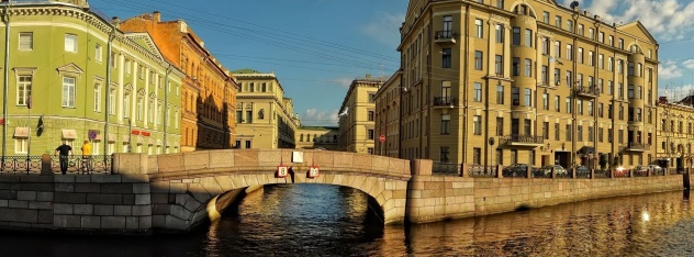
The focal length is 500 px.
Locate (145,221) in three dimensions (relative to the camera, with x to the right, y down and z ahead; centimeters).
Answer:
(-881, 406, 2198)

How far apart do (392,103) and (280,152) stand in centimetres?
5105

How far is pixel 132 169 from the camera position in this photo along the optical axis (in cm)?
2169

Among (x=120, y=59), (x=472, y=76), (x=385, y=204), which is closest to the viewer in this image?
(x=385, y=204)

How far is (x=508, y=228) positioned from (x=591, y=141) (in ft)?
131

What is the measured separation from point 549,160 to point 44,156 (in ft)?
161

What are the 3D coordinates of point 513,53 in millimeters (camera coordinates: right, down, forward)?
(17103, -7721, 51760)

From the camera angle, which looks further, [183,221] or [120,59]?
[120,59]

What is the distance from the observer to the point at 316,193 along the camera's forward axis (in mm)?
46583

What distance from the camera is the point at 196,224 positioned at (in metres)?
24.9

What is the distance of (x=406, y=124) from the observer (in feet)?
204

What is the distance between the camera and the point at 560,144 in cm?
5708

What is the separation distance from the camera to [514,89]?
52168mm

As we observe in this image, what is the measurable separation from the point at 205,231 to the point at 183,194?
328cm

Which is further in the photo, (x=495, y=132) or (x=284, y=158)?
(x=495, y=132)

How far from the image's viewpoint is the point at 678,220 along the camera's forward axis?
32.5m

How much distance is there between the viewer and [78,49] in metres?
33.9

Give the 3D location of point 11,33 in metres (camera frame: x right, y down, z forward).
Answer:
(-21.91, -6.20, 32.95)

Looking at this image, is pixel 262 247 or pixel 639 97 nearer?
pixel 262 247

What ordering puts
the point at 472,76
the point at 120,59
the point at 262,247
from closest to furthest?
the point at 262,247, the point at 120,59, the point at 472,76

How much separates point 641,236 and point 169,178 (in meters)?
23.6

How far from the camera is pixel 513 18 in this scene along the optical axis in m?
51.3

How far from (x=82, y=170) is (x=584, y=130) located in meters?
55.2
